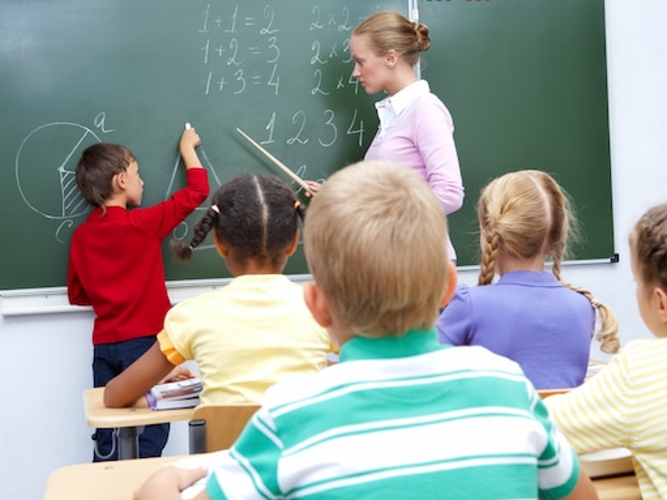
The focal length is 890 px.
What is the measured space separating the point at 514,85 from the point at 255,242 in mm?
2106

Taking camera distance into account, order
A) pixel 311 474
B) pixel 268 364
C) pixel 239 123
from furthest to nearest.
pixel 239 123 > pixel 268 364 > pixel 311 474

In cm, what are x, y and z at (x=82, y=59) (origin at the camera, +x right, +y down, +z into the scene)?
(-101, -77, 360)

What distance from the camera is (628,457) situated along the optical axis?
5.07 ft

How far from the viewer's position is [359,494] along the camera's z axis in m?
1.01

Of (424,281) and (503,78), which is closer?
(424,281)

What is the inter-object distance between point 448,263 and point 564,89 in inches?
126

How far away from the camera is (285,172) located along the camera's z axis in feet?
12.3

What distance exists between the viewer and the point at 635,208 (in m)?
4.25

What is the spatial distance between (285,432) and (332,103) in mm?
2901

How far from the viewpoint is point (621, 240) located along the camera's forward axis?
4.21 meters

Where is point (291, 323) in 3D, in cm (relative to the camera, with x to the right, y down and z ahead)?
(-10, 17, 213)

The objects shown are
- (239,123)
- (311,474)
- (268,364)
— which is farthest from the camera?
(239,123)

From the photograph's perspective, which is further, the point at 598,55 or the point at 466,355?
the point at 598,55

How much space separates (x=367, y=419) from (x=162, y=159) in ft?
9.19

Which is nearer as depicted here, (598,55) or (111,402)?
(111,402)

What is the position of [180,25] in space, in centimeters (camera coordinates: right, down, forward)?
(-63, -93, 369)

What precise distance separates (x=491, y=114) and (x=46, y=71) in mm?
1907

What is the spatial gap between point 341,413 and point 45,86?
2.92 meters

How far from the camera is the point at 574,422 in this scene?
57.9 inches

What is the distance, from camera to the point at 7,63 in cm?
353

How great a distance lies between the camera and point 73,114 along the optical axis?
359cm

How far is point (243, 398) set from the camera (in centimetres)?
211
